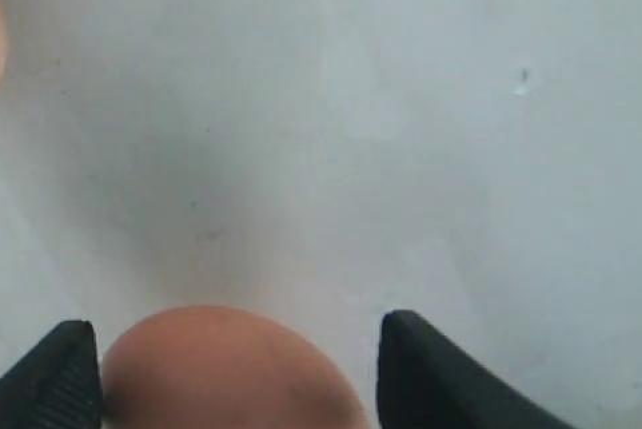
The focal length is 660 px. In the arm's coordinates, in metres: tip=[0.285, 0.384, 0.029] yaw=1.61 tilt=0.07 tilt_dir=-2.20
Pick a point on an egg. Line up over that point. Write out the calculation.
Egg: pixel (235, 426)
Where the gripper would land: (237, 366)
Offset right in the image ≈ 0.000 m
Offset up in the image ≈ -0.004 m
Image right, in the arm's axes = (cos(yaw), sin(yaw)) = (cos(1.61), sin(1.61)) = (-0.039, 0.999)
Image up, in the arm's axes = (-sin(yaw), cos(yaw)) = (-0.999, -0.039)
Move = offset right × image right + offset up × image up = 0.000 × (-0.039, 0.999) + (-0.004) × (-0.999, -0.039) = (0.004, 0.000) m
Goal = tip + move = (0.285, 0.384) + (0.004, 0.000) = (0.289, 0.384) m
Length of the move = √(0.004² + 0.000²) = 0.004 m
Lined up before moving (within 0.02 m)? 0.004 < 0.02, so yes
